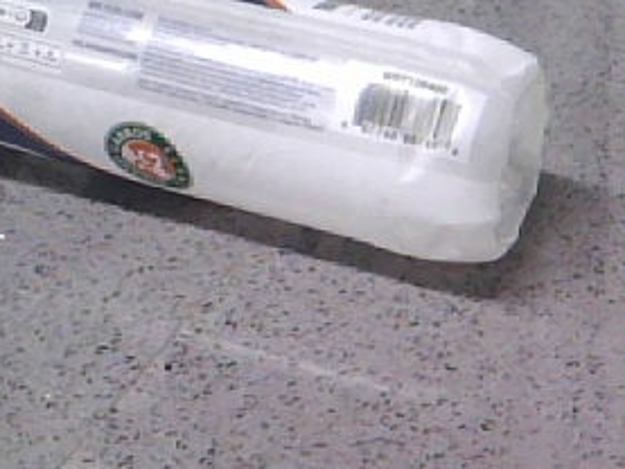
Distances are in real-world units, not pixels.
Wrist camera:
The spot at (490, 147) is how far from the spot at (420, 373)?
69 millimetres

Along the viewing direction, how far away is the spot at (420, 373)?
325 millimetres

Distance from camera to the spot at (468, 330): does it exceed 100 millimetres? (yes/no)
yes

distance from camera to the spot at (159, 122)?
359 millimetres

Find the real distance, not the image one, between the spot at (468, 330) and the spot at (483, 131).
62 millimetres

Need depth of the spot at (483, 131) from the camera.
319 millimetres

